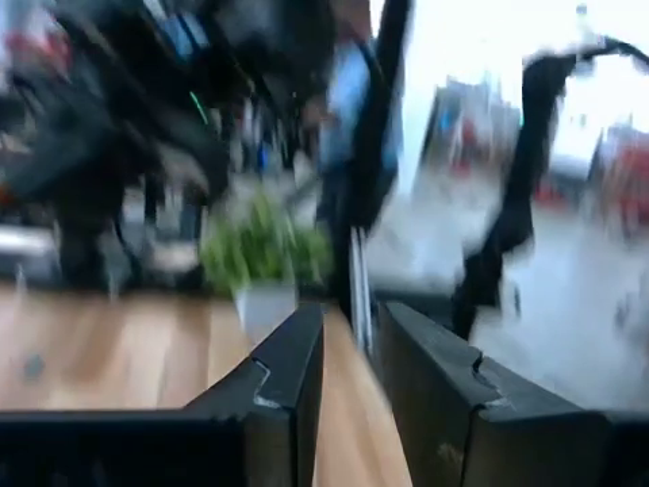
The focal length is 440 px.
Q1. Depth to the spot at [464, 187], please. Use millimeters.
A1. around 5455 millimeters

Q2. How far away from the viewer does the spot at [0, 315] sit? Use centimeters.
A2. around 48.0 centimeters

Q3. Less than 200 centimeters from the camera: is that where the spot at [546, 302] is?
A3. no

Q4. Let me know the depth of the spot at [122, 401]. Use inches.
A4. around 15.3 inches

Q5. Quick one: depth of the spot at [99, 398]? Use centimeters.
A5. around 38.6 centimeters

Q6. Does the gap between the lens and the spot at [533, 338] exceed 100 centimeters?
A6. yes

